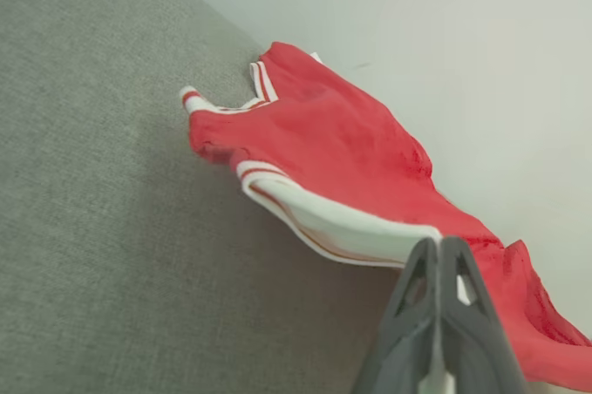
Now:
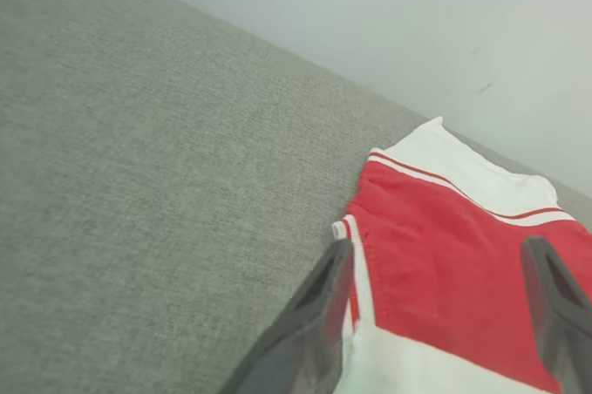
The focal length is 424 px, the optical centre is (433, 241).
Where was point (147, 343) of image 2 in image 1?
[33, 228]
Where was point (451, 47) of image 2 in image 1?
[328, 41]
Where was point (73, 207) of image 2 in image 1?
out of view
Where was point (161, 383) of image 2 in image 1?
[44, 261]
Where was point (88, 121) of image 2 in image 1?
out of view
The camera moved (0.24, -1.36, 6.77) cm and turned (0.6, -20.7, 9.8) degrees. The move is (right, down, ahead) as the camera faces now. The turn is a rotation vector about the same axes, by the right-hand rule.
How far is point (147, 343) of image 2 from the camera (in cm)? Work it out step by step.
In image 1: (33, 228)
Lens distortion: too large to triangulate
Estimated depth ~ 12.7 cm
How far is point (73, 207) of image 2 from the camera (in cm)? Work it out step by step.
In image 1: out of view, so can't triangulate
Estimated depth ~ 14.0 cm
